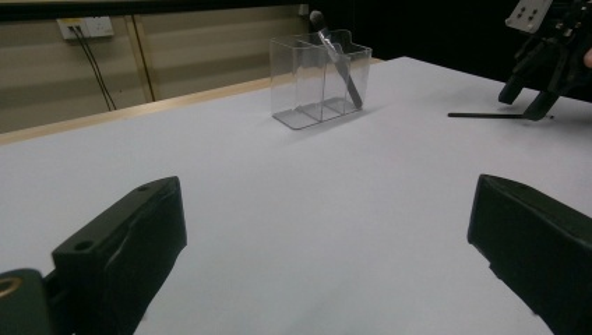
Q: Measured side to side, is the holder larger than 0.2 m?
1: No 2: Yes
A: 1
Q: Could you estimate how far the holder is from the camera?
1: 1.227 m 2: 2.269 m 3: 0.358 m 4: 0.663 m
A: 3
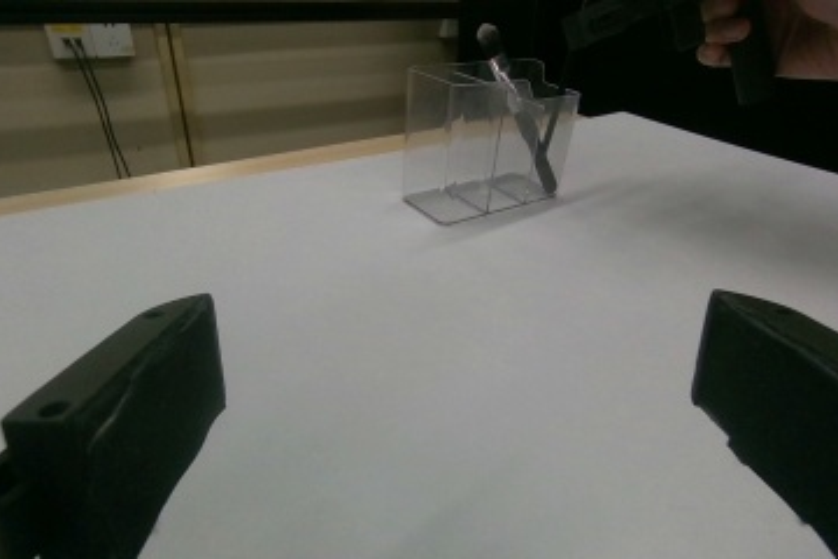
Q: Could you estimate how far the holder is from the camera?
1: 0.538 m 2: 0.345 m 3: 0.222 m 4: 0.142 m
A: 2
